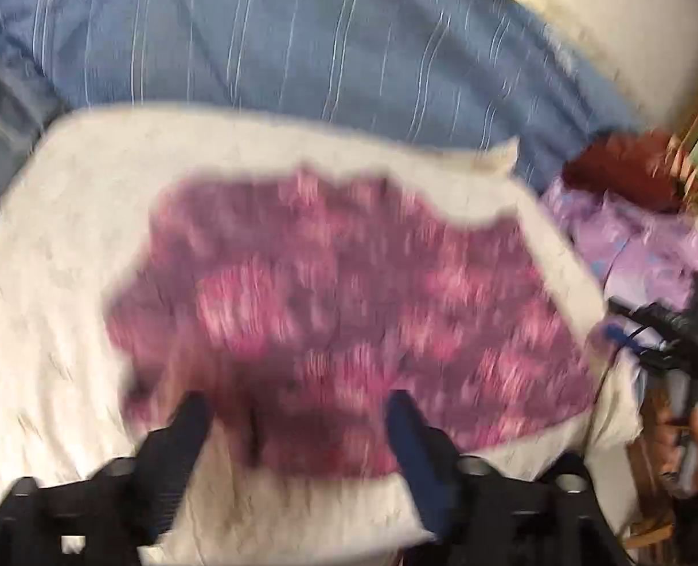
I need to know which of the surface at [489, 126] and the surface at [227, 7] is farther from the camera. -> That's the surface at [489, 126].
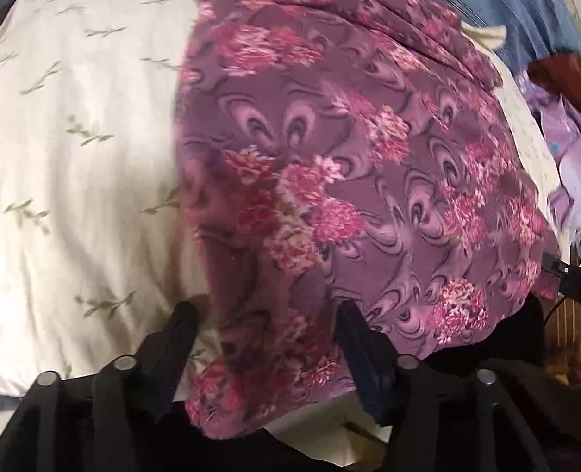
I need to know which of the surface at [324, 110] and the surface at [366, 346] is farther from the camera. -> That's the surface at [324, 110].
